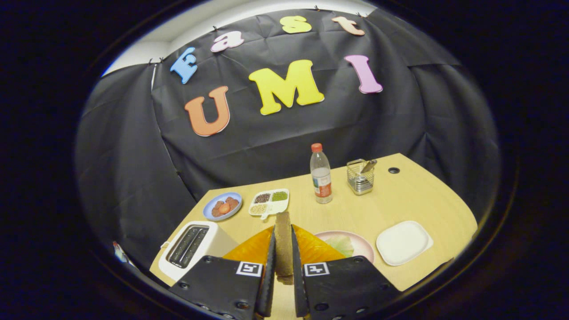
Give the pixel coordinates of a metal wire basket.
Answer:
(360,177)

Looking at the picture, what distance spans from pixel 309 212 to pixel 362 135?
59.5 cm

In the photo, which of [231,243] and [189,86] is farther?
[189,86]

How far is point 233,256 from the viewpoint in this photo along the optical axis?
7.6cm

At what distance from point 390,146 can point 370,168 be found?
543 millimetres

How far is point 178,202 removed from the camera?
742mm

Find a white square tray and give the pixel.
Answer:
(403, 242)

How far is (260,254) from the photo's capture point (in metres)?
0.085

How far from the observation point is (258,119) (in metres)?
0.745

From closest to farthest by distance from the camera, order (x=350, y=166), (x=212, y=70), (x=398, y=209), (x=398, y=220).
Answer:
(x=398, y=220) → (x=398, y=209) → (x=350, y=166) → (x=212, y=70)

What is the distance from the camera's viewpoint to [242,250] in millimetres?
87

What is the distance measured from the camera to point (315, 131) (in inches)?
29.61

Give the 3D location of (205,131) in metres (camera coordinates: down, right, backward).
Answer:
(-0.218, -0.509, -0.749)

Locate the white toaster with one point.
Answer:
[191, 249]

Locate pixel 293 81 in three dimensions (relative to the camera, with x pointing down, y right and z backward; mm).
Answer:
(-503, 25, -654)

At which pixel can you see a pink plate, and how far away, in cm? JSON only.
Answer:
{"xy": [362, 246], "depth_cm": 24.0}

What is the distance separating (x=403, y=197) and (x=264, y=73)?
92.1 centimetres

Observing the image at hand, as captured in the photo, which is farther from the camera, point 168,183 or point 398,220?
point 168,183

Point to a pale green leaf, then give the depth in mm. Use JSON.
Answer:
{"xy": [341, 244], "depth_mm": 268}

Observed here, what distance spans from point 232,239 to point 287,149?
2.021 ft

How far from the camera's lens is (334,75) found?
61.7cm

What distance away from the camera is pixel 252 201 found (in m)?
0.558

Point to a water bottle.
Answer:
(321,175)
